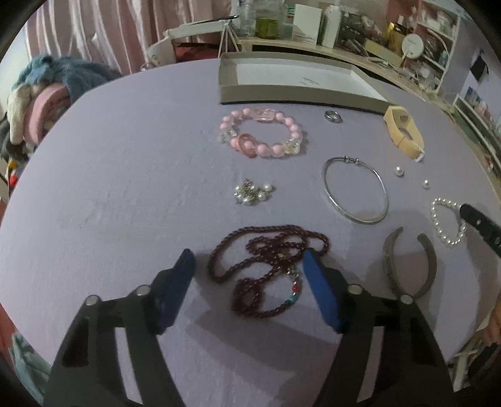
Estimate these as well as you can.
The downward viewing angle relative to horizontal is 59 degrees.
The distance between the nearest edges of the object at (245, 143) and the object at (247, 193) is 25 mm.
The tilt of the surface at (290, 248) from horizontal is 1 degree.
